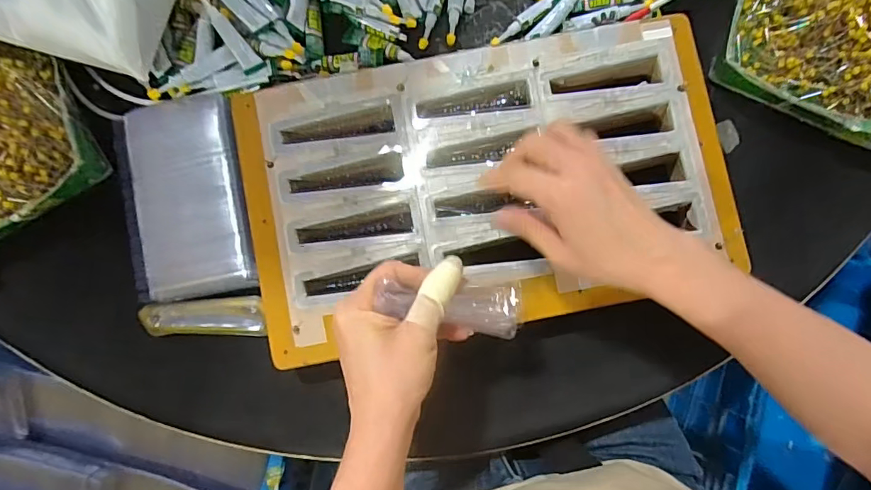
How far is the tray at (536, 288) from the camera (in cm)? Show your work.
Opposite edges: (253, 236), (723, 148)
True span ≈ 39.7 cm
Span in pixels = √((723 − 253)² + (236 − 148)²) = 478 px
Focal length ≈ 490 px
Distance = focal length × true span ÷ span in pixels = 490 × 39.7 ÷ 478 = 40.7 cm
